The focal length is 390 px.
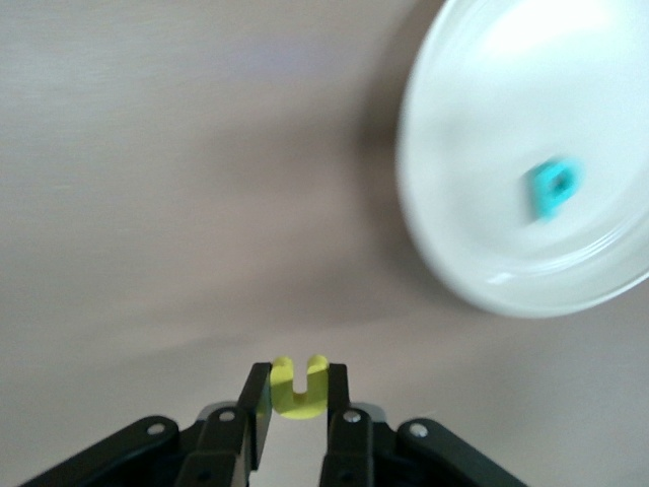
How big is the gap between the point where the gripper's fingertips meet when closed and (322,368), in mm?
20

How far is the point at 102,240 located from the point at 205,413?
0.352 feet

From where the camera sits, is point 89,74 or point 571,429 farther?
point 571,429

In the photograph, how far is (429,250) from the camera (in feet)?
0.647

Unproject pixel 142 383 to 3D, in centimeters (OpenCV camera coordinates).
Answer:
(-10.5, 7.9, 22.2)

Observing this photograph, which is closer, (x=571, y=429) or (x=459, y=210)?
(x=459, y=210)

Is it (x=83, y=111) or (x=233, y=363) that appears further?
(x=233, y=363)

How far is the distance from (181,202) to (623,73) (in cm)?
23.6

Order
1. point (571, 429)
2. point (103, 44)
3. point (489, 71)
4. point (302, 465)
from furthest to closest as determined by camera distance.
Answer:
point (571, 429) > point (302, 465) > point (489, 71) > point (103, 44)

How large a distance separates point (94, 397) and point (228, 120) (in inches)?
6.75

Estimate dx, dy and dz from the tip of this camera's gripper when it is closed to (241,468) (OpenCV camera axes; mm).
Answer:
(-12, 0, -59)

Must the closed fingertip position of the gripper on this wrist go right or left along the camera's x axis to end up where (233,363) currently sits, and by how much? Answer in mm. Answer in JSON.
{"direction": "left", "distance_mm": 43}

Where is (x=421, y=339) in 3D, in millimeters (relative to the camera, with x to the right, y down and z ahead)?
(59, 59, 245)

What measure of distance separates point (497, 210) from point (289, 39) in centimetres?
13.9

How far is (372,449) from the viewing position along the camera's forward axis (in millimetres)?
103

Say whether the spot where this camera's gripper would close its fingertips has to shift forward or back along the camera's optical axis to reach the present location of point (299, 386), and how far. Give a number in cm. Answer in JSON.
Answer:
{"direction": "forward", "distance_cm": 7.1}

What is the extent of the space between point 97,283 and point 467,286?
0.193 metres

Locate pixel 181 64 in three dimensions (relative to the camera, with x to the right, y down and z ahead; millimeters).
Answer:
(-64, -80, 172)

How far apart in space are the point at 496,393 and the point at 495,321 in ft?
0.196

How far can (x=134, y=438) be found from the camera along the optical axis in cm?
10.5

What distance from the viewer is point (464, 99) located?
0.191 metres

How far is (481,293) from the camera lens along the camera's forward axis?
0.709 ft

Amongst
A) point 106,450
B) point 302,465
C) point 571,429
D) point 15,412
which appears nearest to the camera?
point 106,450

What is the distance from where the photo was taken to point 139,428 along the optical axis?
109 mm

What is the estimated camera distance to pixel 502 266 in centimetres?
22.5

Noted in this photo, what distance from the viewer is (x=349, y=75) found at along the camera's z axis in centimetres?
18.5

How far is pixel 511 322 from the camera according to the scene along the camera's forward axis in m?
0.253
